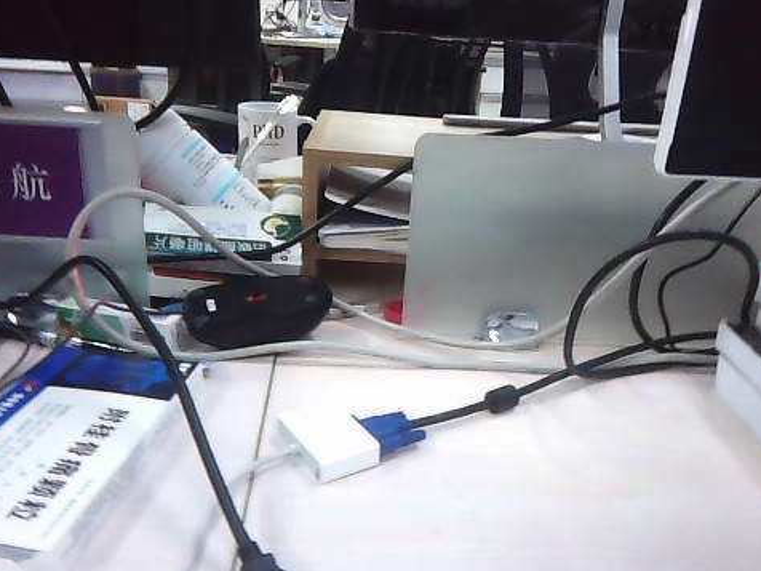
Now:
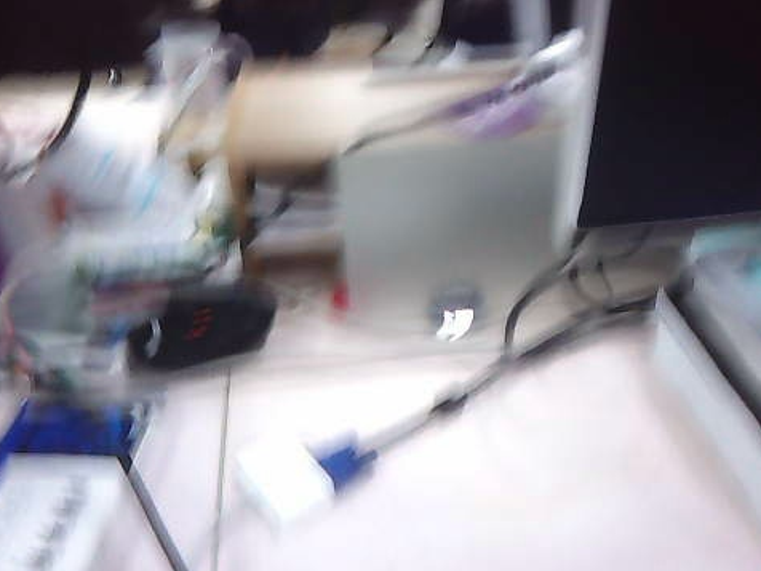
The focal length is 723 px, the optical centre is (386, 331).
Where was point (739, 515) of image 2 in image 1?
out of view
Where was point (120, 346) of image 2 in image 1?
[173, 317]
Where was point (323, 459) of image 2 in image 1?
[372, 426]
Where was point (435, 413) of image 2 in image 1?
[487, 404]
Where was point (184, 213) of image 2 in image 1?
[255, 211]
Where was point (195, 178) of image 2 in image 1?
[267, 197]
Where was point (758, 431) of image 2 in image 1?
out of view
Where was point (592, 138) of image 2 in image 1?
[689, 73]
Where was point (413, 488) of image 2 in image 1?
[461, 467]
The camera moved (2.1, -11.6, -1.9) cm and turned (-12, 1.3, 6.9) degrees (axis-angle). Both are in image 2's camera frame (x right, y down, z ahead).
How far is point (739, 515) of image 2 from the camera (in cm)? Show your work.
In image 1: out of view, so can't triangulate
Depth ≈ 43.4 cm
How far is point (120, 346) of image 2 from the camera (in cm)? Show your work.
In image 1: (173, 317)
Lens distortion: small
Without the rotation = (173, 317) rotated by (12, -1.3, -6.9) degrees = (141, 190)
Parallax in y = 190 - 346 = -156 px
Pixels from centre = 190 - 331 = -141 px
Depth = (focal length * move down - pixels from centre * move ahead) / parallax = (723 * (-11.6) - (-141) * (-1.9)) / (-156) = (-8386.8 - 267.9) / (-156) = -8654.7 / (-156) = 55.5 cm
